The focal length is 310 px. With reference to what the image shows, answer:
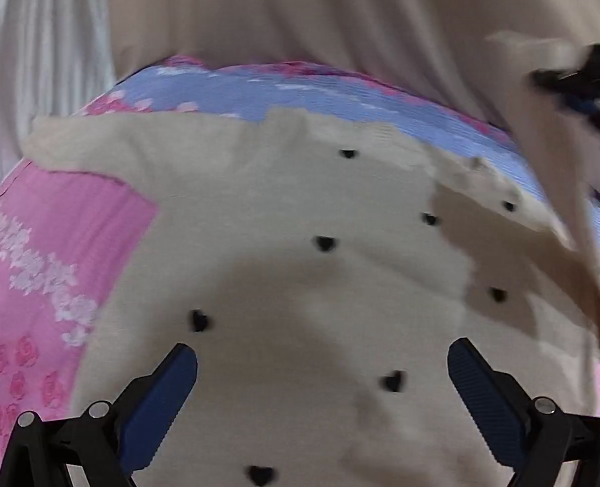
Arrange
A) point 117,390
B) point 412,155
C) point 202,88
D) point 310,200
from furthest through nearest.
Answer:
1. point 202,88
2. point 412,155
3. point 310,200
4. point 117,390

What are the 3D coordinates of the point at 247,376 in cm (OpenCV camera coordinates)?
(-4.1, 9.9, 21.0)

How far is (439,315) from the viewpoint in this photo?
0.245m

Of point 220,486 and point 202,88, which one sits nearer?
point 220,486

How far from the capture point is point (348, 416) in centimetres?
19.5

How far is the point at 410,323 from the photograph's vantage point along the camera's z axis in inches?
9.44

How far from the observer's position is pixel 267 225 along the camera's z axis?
291mm

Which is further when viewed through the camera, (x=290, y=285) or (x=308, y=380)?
(x=290, y=285)

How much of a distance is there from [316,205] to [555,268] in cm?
30.5

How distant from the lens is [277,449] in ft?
0.588

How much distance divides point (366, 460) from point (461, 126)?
0.515 meters

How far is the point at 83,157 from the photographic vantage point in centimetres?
35.6

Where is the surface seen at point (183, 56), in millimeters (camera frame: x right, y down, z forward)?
(-278, -437, 577)

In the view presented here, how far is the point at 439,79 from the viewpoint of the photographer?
1.436 ft

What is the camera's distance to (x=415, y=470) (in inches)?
6.60

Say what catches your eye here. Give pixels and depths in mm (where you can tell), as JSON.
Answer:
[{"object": "bed sheet", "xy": [46, 278]}, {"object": "beige curtain", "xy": [321, 3], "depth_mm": 410}, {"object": "sweater", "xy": [296, 239], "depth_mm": 284}]

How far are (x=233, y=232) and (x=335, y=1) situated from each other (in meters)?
0.435

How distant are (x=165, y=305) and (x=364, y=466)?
7.96 inches
